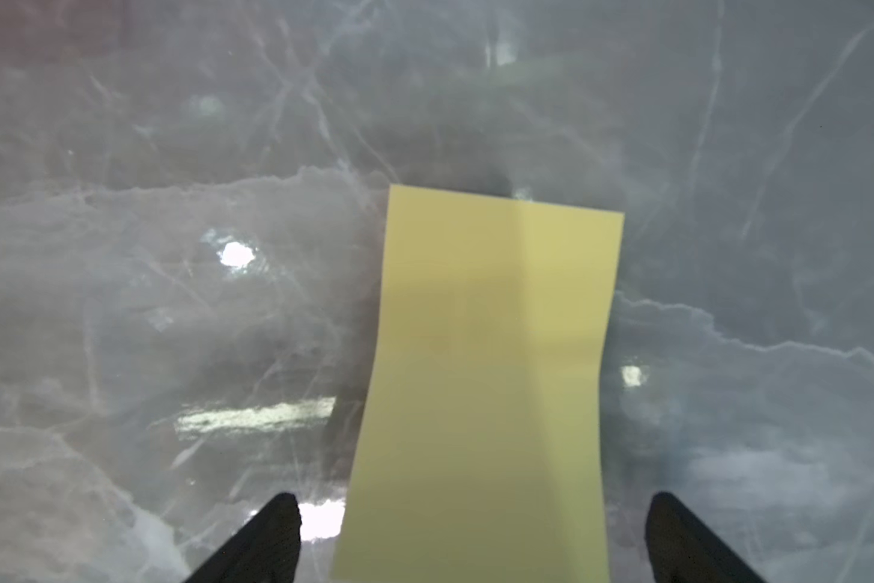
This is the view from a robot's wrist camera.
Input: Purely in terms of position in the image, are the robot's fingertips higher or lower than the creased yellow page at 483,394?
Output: In the image, the robot's fingertips appear lower than the creased yellow page at 483,394.
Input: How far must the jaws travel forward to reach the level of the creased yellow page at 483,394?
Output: Roughly 0.4 in ahead of the tips.
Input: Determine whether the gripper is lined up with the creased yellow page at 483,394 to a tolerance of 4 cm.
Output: yes
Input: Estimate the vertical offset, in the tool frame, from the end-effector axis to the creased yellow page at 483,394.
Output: Move the gripper 1.0 in up.
